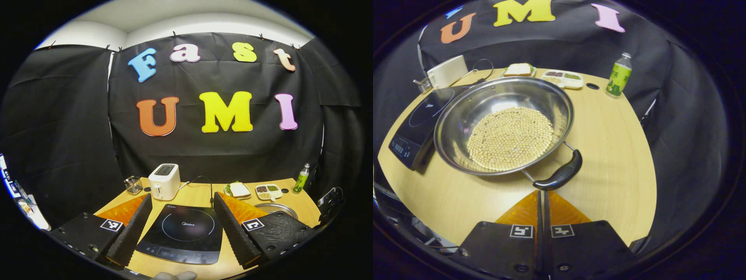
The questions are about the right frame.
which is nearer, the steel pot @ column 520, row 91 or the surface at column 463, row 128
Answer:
The surface at column 463, row 128.
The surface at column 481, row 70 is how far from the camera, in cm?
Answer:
51.7 centimeters.
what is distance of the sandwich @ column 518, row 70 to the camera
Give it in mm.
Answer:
429 millimeters.
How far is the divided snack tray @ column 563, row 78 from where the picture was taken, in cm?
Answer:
44.5 centimeters.
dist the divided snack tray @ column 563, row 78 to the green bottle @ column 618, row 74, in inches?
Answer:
8.6 inches.
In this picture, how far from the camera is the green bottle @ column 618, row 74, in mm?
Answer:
336 millimeters.
